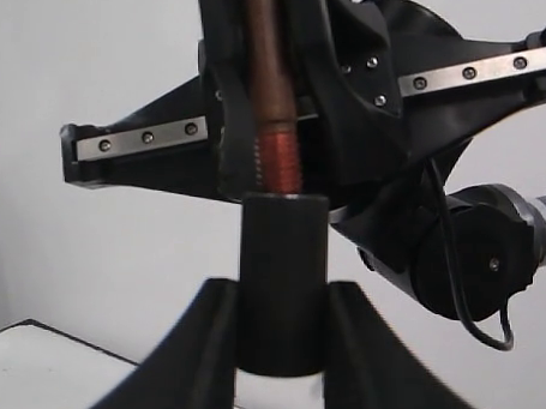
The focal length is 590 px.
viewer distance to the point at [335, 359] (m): 0.101
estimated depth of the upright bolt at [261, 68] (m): 0.122
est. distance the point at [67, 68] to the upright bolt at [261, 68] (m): 0.746
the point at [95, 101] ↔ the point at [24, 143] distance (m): 0.130
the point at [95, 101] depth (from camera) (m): 0.794
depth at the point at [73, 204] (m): 0.837
